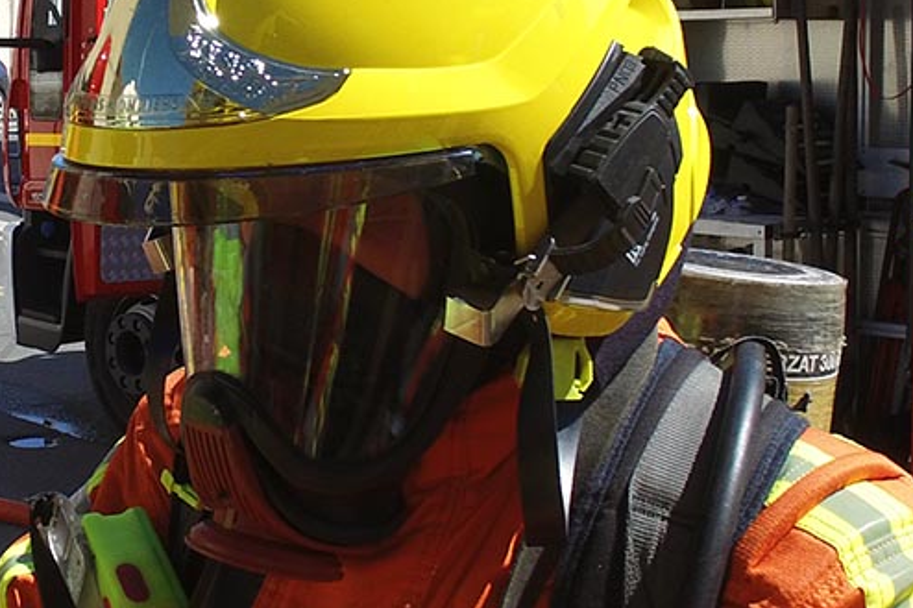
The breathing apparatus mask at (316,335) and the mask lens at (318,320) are 7 millimetres apart.
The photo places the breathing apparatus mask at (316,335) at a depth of 1026 millimetres.
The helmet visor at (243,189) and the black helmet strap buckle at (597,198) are 155 millimetres apart.
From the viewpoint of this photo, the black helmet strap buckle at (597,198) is 965 millimetres away.
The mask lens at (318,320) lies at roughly 1024 millimetres from the camera.
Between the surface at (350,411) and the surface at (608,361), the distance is 120 millimetres.
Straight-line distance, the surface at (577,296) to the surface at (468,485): 101 millimetres.
